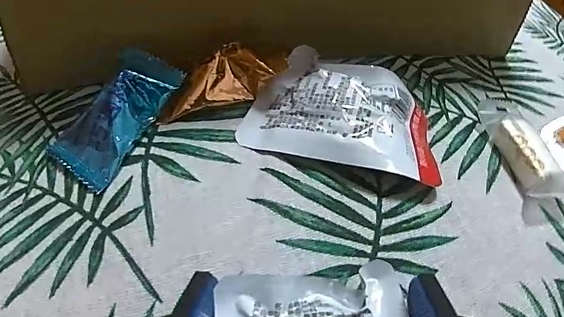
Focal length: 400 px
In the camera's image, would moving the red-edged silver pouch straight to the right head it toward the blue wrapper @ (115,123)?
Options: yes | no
no

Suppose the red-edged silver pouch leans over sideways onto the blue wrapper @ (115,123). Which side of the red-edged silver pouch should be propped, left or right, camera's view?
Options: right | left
left

